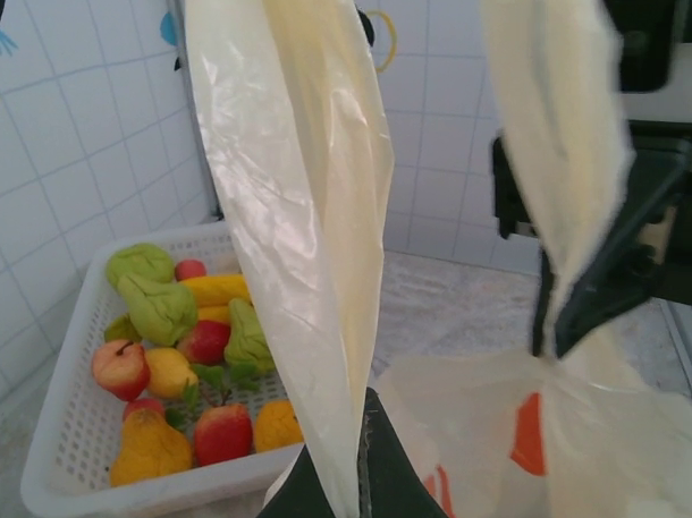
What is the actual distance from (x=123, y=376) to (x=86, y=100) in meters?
0.363

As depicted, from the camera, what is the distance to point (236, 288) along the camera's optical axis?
52.6 centimetres

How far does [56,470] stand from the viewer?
0.324 metres

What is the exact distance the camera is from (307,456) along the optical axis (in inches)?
2.59

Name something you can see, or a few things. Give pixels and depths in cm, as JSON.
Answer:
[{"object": "white basket", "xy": [64, 485], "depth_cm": 32.2}]

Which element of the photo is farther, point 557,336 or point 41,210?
point 41,210

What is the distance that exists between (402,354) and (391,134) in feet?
1.133

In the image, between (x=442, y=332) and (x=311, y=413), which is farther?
(x=442, y=332)

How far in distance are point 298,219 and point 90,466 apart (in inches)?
15.56

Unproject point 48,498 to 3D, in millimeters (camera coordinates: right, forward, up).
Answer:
(-201, 295, -161)

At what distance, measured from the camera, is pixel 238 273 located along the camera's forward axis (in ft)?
1.955

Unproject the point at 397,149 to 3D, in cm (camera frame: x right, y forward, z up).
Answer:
(8.1, 70.3, 17.4)

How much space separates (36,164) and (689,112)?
593 millimetres

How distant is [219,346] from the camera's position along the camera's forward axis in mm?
493

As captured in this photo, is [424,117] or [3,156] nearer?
[3,156]

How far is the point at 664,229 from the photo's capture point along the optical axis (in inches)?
6.43

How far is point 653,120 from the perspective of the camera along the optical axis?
0.544ft

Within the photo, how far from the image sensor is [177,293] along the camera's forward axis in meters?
0.464
